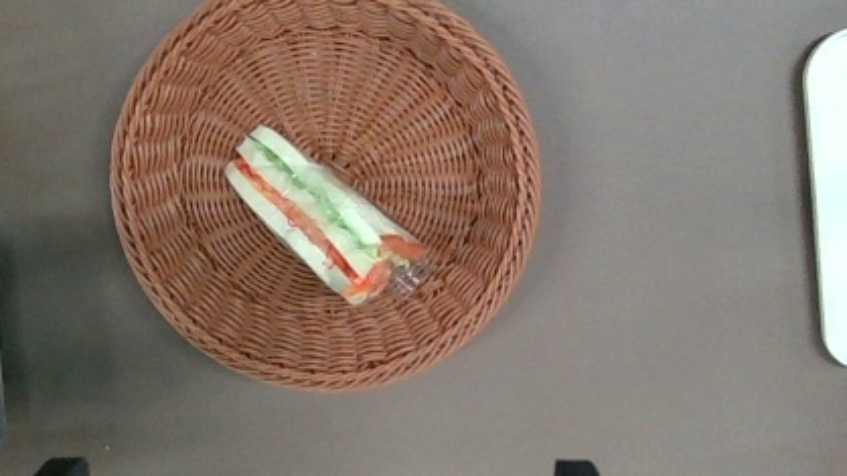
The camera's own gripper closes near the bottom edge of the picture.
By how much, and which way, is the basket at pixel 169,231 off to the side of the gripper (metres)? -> About 0.143 metres left.
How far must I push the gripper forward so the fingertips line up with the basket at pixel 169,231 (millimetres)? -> 409 millimetres or so.
